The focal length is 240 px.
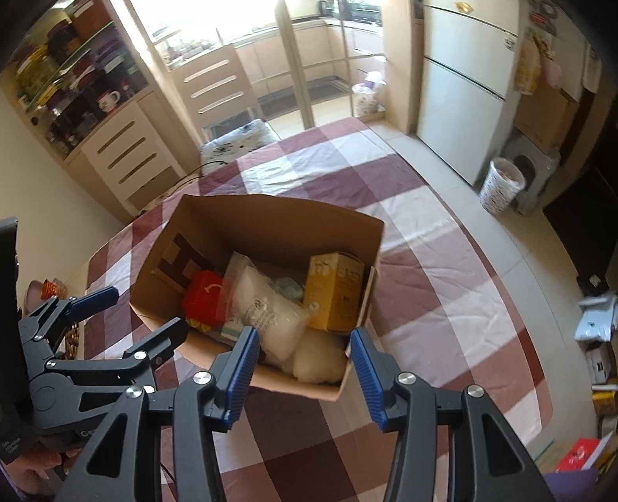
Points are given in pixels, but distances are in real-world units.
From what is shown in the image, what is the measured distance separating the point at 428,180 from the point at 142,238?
1.470 m

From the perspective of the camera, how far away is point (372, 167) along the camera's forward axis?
1.436 feet

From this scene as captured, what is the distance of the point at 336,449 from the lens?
0.230m

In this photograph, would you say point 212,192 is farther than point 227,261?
Yes

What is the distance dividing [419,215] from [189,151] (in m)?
1.127

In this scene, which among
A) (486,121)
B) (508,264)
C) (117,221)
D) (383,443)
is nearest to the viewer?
(383,443)

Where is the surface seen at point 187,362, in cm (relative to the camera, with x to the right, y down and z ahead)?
(-19.2, 17.4, 31.5)

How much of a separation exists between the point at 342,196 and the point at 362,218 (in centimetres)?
23.3

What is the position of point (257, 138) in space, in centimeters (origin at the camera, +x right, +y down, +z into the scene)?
(-24.0, -53.9, 104.5)

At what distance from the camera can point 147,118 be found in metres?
0.788

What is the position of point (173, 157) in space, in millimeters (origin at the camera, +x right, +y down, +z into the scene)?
(-642, -461, 965)

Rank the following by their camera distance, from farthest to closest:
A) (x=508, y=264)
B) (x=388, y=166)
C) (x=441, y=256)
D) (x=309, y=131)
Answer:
(x=508, y=264)
(x=309, y=131)
(x=388, y=166)
(x=441, y=256)

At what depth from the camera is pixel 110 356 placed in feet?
1.101

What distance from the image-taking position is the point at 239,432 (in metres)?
0.257

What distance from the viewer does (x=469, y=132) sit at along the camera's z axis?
3.320 ft

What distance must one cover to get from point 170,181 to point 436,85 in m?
1.581

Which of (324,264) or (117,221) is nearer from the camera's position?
(324,264)

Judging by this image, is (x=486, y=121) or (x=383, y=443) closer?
(x=383, y=443)

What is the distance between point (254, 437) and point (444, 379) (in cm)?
27.1

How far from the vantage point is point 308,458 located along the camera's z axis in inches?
9.00

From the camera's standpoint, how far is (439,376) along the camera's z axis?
9.99 inches

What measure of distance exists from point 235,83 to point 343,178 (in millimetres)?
986

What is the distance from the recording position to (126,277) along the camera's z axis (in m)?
0.420
